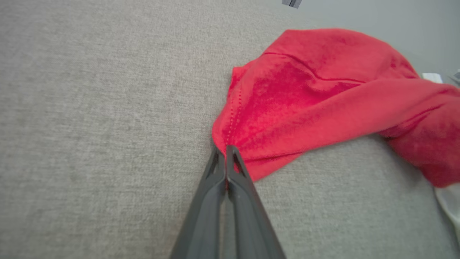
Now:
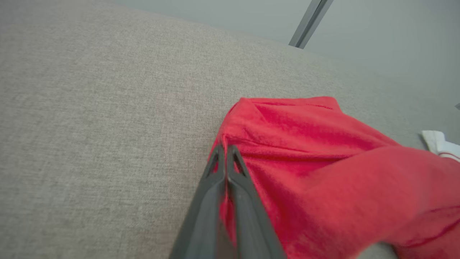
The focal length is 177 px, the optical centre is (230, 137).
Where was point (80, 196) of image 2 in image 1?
[45, 66]
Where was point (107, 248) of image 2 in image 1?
[63, 99]
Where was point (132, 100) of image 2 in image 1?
[101, 11]
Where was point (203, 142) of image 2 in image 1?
[165, 42]
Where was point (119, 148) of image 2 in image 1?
[84, 39]
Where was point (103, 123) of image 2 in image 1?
[72, 23]
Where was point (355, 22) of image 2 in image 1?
out of view
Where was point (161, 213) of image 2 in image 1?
[116, 82]
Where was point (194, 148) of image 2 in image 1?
[155, 45]
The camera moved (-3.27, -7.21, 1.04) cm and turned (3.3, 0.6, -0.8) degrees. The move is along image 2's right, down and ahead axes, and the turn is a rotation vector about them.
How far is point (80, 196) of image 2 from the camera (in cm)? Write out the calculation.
Match in image 1: (45, 66)
Lens distortion: too large to triangulate
Depth ~ 9.3 cm
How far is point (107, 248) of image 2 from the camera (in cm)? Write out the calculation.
Match in image 1: (63, 99)
Lens distortion: too large to triangulate
Depth ~ 8.5 cm
